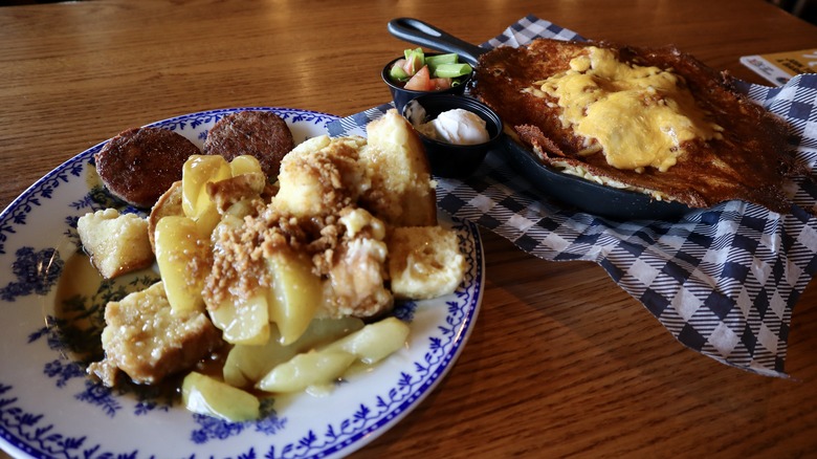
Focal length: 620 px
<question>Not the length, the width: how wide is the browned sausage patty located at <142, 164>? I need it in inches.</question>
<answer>2 inches</answer>
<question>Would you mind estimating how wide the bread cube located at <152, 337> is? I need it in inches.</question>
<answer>2 inches</answer>
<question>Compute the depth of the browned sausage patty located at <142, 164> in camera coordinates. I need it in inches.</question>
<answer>15 inches</answer>
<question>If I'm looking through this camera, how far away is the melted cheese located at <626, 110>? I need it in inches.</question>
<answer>15 inches</answer>
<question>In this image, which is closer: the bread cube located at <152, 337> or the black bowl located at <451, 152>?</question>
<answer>the bread cube</answer>
